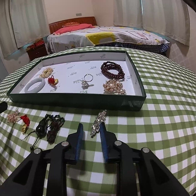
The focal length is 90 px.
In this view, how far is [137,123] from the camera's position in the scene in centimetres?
12.8

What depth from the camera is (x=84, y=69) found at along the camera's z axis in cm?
25.3

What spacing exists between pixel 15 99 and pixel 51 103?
0.127 m

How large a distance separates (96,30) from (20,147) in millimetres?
919

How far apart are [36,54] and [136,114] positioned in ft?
7.407

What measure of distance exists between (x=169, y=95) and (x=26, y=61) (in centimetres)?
273.8

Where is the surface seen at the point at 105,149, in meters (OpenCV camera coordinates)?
(0.007, 0.045, 0.073)

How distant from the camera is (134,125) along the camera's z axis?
12.7cm

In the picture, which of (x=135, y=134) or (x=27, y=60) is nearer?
(x=135, y=134)

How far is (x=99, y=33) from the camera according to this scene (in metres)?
0.498

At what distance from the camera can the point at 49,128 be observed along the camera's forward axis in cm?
12.2

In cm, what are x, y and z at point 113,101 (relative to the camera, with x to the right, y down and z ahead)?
(2.3, 0.6, 13.3)

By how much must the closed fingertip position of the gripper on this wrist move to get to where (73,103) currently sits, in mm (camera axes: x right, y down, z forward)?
(-31, -36, 21)

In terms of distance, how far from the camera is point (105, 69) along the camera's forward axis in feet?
0.734

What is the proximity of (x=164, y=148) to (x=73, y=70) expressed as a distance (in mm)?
277

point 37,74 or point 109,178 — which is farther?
point 37,74

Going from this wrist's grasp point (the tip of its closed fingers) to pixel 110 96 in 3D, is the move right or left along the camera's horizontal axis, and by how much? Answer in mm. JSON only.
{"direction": "right", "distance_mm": 26}

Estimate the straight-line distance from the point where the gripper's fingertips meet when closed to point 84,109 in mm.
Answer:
40

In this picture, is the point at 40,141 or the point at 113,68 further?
the point at 113,68

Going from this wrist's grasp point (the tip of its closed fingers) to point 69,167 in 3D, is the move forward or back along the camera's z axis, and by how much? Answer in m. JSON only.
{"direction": "back", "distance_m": 0.038}

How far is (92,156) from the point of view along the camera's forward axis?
99 millimetres

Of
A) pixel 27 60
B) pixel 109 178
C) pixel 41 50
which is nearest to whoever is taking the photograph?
pixel 109 178

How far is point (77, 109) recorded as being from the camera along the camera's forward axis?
0.155 meters

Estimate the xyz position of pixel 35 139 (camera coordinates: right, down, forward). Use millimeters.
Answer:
(-100, 66, 114)

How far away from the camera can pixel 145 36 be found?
79.1 centimetres

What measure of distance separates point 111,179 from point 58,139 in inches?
3.65

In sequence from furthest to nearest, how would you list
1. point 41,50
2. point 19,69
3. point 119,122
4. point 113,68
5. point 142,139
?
1. point 41,50
2. point 19,69
3. point 113,68
4. point 119,122
5. point 142,139
